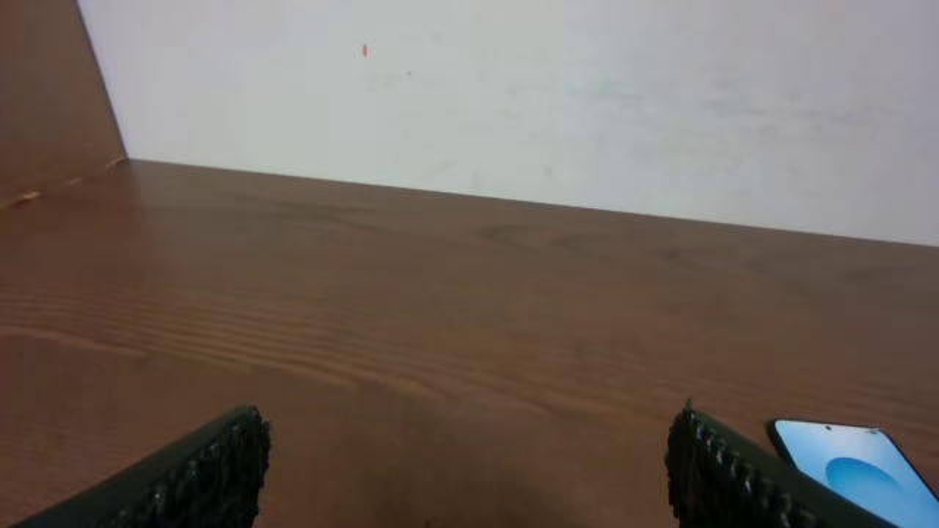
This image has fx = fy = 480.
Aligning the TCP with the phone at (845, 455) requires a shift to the right.
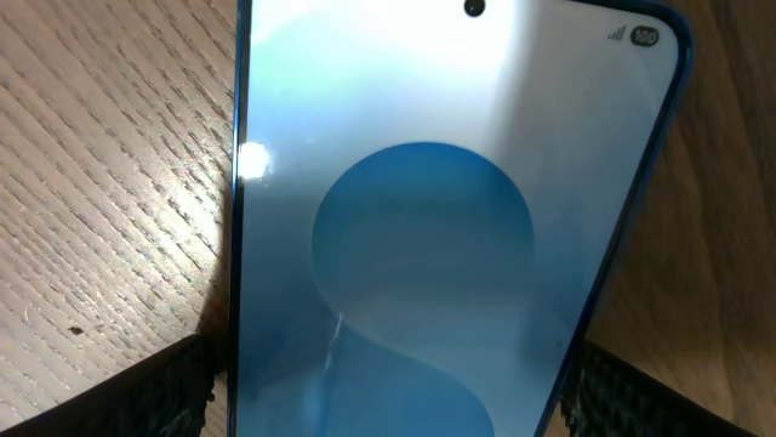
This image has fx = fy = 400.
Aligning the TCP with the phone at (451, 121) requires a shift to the right.
